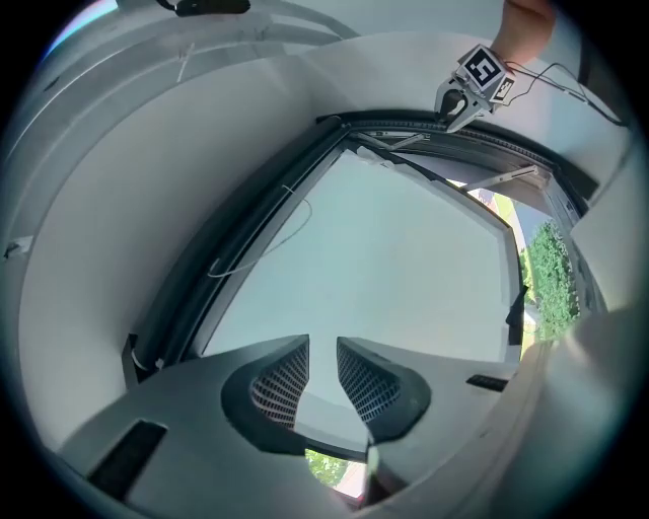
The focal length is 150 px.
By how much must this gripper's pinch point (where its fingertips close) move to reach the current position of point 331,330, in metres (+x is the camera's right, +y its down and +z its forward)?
(0.004, 0.088, 0.172)

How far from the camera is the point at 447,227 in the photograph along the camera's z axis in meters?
0.40

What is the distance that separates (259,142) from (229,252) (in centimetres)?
33.3

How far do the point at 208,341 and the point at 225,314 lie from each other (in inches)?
2.74

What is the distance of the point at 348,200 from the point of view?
419 mm

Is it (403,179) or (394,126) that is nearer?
(394,126)

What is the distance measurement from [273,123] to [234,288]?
0.47m

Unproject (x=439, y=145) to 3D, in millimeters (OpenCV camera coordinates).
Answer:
(371, -368, 358)

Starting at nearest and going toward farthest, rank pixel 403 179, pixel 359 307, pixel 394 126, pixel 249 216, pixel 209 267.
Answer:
pixel 209 267
pixel 249 216
pixel 359 307
pixel 394 126
pixel 403 179

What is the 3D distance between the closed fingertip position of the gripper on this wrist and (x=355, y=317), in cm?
20.2

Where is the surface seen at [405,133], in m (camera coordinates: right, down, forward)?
(0.256, -0.402, 0.375)

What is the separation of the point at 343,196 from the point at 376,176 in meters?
0.16

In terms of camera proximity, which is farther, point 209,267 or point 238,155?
point 238,155

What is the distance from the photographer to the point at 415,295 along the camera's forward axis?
31.3 cm

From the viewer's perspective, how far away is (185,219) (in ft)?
0.83

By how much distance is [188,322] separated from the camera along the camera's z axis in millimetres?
179

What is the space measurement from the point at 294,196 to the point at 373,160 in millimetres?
341

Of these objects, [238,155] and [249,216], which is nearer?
[249,216]

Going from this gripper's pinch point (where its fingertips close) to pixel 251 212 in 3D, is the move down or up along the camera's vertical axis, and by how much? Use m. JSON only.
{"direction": "up", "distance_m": 0.137}

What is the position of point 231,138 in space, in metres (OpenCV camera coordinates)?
(-0.223, -0.289, 0.276)

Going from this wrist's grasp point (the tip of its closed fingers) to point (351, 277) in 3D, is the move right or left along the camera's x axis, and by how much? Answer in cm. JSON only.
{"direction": "right", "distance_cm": 4.9}

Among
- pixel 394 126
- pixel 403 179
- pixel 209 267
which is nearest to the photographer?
pixel 209 267

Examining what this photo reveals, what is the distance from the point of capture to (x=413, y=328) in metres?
0.28

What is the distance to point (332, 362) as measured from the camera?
257 mm

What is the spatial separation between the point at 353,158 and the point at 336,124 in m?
0.14

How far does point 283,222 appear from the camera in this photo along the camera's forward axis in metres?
0.38

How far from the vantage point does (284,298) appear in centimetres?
30.4
